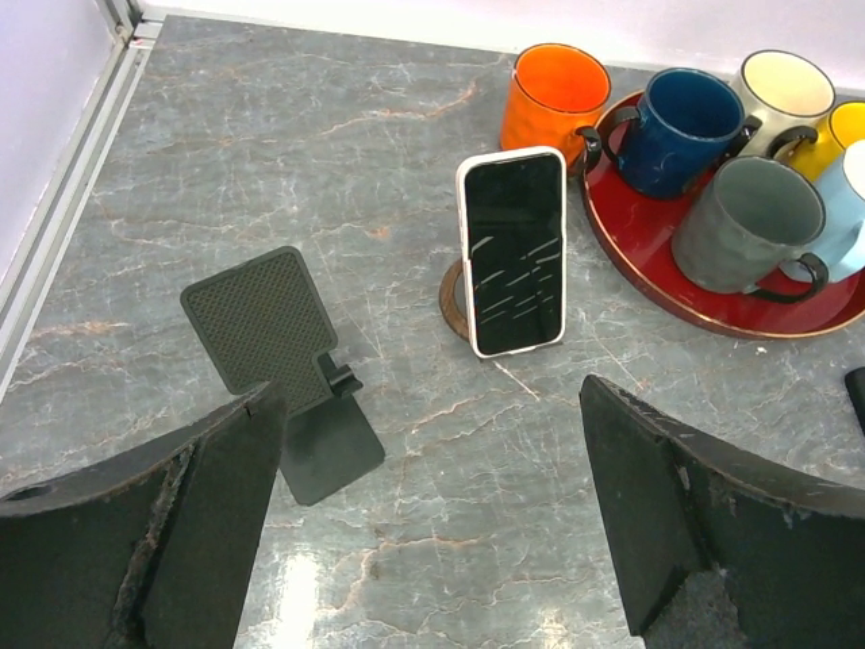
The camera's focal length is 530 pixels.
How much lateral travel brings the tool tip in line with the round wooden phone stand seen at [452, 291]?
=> 12mm to the right
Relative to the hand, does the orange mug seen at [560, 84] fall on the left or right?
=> right
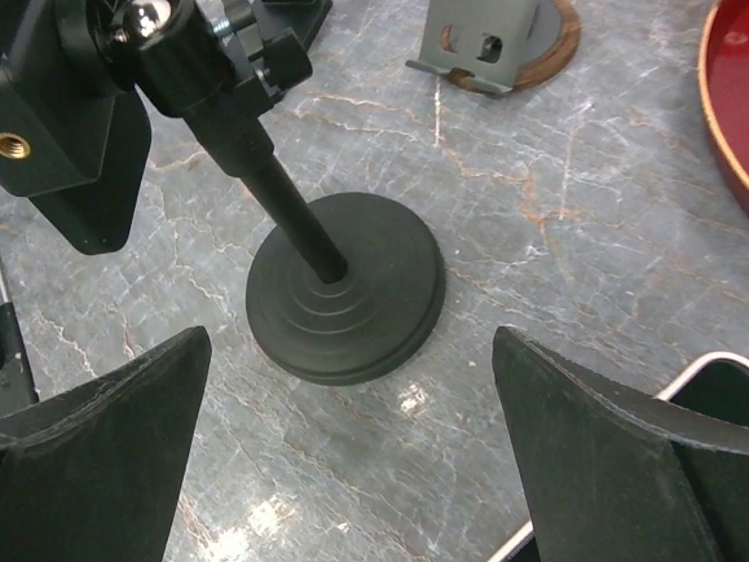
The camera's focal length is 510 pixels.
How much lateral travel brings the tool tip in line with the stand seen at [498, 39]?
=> 88mm to the right
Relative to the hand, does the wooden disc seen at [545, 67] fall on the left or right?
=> right
